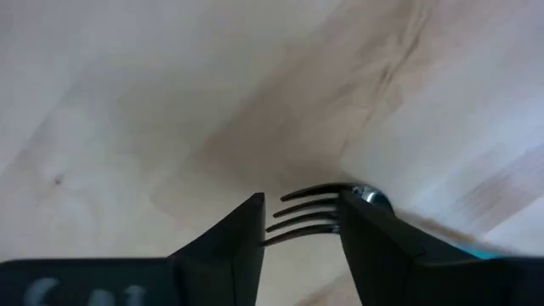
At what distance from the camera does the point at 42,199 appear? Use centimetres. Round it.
It's 11 centimetres away.
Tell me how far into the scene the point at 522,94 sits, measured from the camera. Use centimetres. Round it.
11 centimetres from the camera.
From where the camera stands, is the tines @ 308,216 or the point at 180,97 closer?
Looks like the point at 180,97.
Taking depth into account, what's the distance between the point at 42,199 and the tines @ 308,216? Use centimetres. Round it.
They're about 11 centimetres apart.
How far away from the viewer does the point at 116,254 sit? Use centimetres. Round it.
Depth: 12 centimetres.
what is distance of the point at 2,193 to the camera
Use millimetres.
Somewhere near 106 millimetres.
